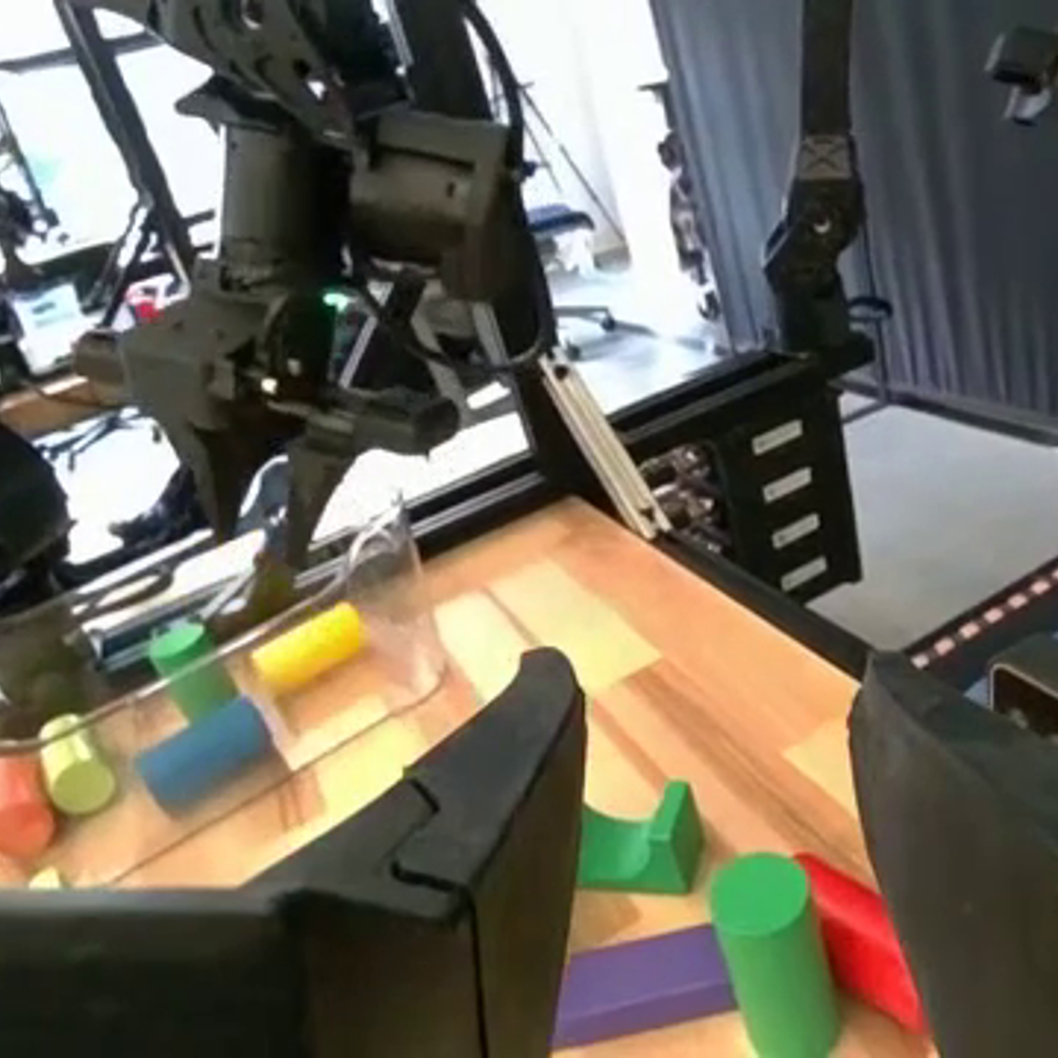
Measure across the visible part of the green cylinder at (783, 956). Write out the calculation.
Physical size ≈ 2.6 cm
Opposite edges: (731, 969), (822, 947)
Apparent size = √((822 − 731)² + (969 − 947)²) = 94 px
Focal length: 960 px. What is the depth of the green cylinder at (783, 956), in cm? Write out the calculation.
Depth = focal length × physical size / apparent size = 960 × 2.6 / 94 = 26.6 cm
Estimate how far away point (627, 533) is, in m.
0.616
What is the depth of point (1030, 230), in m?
2.103
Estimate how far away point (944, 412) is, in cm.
260.5
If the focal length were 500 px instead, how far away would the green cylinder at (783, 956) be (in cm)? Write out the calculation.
Depth = focal length × physical size / apparent size = 500 × 2.6 / 94 = 13.8 cm
